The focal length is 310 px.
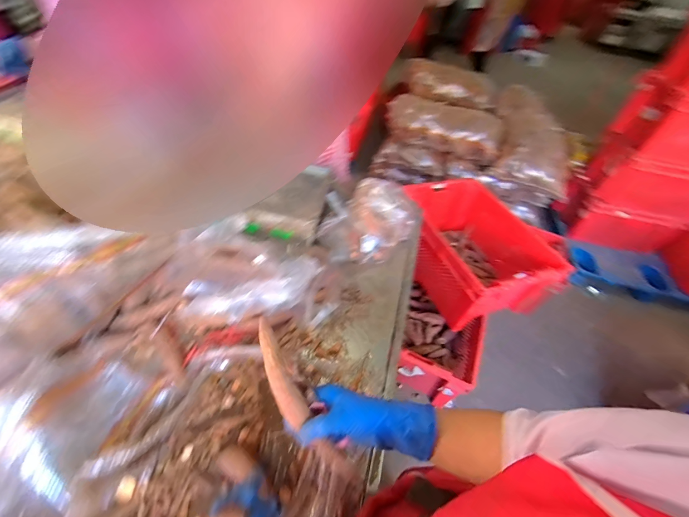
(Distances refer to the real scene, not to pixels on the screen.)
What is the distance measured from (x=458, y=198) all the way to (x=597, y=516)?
4.586ft

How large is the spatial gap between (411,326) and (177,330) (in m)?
1.109

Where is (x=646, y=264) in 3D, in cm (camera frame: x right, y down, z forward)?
(200.6, 3.7, 205.8)

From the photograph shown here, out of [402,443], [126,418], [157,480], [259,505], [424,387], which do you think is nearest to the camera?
[259,505]

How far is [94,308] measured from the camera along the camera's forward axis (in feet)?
1.746

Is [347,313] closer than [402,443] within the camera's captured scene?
No

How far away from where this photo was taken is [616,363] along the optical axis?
1760 mm

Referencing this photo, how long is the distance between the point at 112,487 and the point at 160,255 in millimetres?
375

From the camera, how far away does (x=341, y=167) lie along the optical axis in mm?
1161

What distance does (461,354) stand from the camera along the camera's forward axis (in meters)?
1.382

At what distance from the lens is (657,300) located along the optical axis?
1.939 metres

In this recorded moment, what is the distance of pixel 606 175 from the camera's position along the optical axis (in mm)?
1922

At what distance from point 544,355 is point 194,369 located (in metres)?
1.884

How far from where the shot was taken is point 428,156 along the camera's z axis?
1.960 meters

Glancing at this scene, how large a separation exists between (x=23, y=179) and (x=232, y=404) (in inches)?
24.31

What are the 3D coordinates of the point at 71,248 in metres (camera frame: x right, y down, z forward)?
(-0.430, -0.016, 0.486)

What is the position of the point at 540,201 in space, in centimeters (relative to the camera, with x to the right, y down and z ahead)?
(122.5, -35.5, 193.8)

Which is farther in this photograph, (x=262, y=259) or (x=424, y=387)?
(x=424, y=387)

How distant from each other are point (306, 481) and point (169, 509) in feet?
0.625

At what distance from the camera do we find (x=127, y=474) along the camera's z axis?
43.0 cm

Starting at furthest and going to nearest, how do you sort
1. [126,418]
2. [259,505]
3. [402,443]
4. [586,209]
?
[586,209] > [126,418] > [402,443] > [259,505]

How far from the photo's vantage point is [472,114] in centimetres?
193.4

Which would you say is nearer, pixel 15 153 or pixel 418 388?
pixel 15 153
